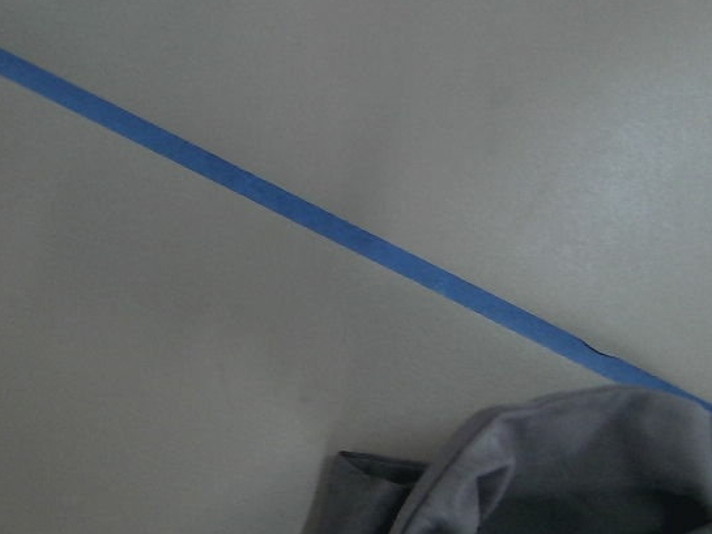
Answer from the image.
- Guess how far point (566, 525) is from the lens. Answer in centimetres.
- 23.7 centimetres
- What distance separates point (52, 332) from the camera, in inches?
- 9.2 inches
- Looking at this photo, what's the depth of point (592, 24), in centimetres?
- 28.2 centimetres
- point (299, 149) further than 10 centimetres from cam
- yes
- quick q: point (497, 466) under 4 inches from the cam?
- no
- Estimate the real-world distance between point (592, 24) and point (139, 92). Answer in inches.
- 8.1 inches
